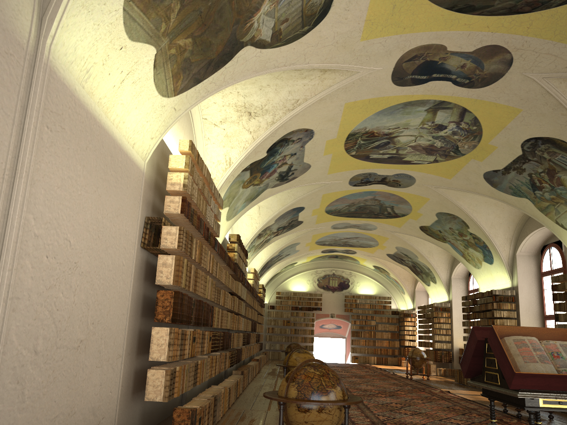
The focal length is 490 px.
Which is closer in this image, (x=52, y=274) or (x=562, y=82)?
(x=52, y=274)

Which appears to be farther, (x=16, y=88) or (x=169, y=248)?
(x=169, y=248)

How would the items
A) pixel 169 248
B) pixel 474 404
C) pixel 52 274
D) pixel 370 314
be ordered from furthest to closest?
pixel 370 314 → pixel 474 404 → pixel 169 248 → pixel 52 274

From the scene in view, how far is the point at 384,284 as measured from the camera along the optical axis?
36.9 m

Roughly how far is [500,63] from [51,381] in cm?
996

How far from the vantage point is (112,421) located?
21.3ft

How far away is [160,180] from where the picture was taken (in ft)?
28.4

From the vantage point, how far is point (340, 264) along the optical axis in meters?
37.3

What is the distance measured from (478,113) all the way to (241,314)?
1058 centimetres

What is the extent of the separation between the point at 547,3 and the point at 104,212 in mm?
7951

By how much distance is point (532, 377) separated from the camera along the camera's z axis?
5.65 metres

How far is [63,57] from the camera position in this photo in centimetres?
472

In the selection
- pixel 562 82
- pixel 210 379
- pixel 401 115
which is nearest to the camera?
pixel 562 82

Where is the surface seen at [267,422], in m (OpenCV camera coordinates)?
(-0.33, 4.03, 9.87)

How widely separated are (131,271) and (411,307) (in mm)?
30988

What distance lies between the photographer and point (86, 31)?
4900 millimetres

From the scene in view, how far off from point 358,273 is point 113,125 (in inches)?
1272

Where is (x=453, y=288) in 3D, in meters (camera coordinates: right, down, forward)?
(9.34, 3.61, 26.92)

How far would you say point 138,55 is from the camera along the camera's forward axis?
5942 millimetres

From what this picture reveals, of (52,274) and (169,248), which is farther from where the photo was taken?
(169,248)

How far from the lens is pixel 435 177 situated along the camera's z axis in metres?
17.1

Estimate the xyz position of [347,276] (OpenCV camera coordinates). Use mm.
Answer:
(4827, 4128, 37054)

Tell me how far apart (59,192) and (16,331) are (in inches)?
54.1
